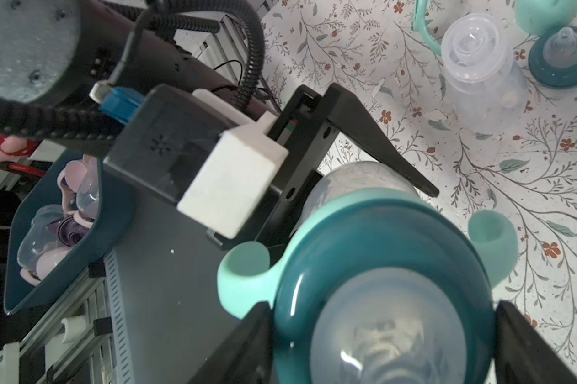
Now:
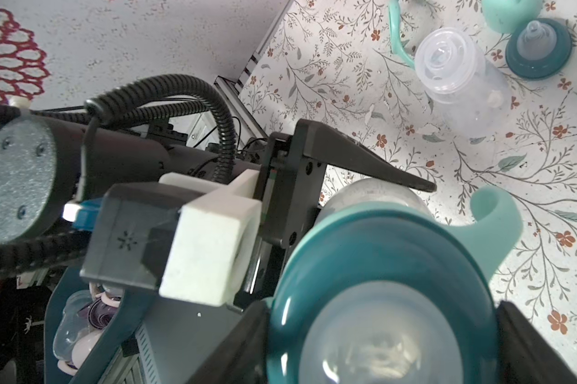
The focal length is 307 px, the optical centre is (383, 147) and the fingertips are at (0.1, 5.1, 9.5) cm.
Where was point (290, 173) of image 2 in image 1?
[309, 132]
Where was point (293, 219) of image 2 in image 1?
[297, 176]
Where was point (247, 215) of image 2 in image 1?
[278, 162]
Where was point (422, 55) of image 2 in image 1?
[451, 37]
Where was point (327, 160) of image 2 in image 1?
[344, 129]
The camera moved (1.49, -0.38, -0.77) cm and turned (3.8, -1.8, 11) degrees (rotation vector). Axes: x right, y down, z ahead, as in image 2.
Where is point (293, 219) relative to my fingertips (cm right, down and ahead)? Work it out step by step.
Match in image 1: (297, 176)
Lens distortion: small
Without the rotation = (297, 176) rotated by (-3.8, 1.8, -11) degrees = (315, 211)
Shift in x = 315 − 293 = 22 px
Pixels from centre = 315 − 383 = -68 px
Depth = (focal length × move right − pixels from centre × move ahead) ÷ shift = (307 × 1.49 − (-68) × (-0.77)) ÷ 22 = (457.43 − 52.36) ÷ 22 = 405.07 ÷ 22 = 18.4 cm
Right of the camera ≈ -5.4 cm
Down from the camera ≈ 4.1 cm
Offset = (right, down, depth) − fingertips = (-5.4, 4.1, 18.4) − (0.1, 5.1, 9.5) = (-5.5, -1.0, 8.9) cm
If I closed now, would that point be between the fingertips? no
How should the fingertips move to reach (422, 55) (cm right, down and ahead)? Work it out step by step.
Match in image 1: (451, 37)
Lens distortion: small, but non-square pixels can throw off triangulation
Estimated depth ≈ 26.8 cm
Right of the camera ≈ 3.5 cm
Down from the camera ≈ -7.5 cm
Offset = (right, down, depth) − fingertips = (3.5, -7.5, 26.8) − (0.1, 5.1, 9.5) = (3.4, -12.6, 17.3) cm
If I closed now, would that point be between the fingertips? no
